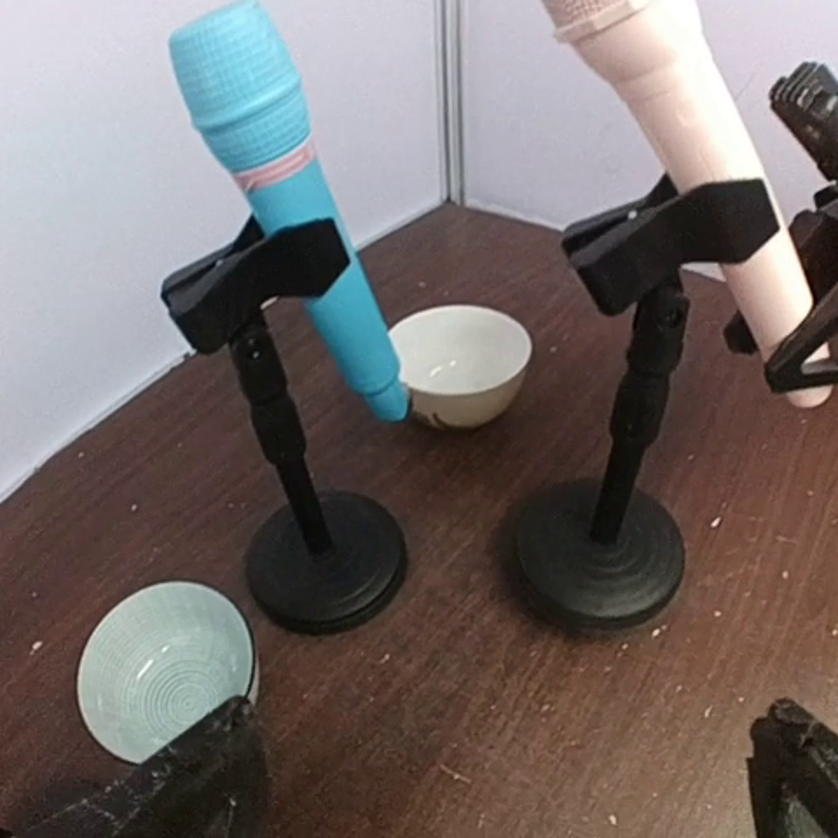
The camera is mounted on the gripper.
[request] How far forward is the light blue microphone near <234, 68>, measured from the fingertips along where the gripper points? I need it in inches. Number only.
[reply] 5.3
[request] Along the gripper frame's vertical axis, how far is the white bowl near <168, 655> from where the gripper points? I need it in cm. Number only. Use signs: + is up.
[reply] -15.3
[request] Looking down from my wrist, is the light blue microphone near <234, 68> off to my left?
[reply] Yes
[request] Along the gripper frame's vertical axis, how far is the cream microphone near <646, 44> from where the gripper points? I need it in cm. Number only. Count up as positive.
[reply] 13.6
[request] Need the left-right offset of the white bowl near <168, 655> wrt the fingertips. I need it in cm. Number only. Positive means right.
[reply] -20.2
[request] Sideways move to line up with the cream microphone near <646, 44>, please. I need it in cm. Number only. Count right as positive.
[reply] 4.3
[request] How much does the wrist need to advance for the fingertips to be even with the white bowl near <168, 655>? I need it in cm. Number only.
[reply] 15.0
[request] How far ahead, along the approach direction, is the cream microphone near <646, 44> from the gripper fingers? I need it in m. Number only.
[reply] 0.129
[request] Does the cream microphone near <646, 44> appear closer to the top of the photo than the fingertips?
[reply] Yes
